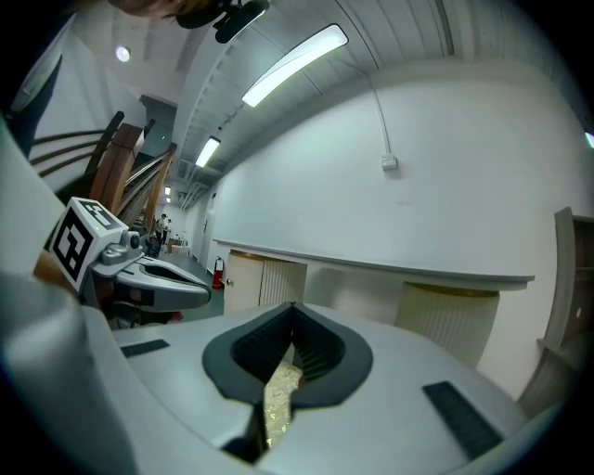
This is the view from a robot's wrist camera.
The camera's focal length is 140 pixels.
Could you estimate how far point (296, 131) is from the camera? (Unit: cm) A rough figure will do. 140
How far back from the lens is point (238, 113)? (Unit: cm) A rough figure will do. 162
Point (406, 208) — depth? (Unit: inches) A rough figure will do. 24
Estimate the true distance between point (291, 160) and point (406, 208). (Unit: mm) 1132
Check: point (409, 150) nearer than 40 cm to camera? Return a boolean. False
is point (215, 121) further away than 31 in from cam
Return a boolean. True
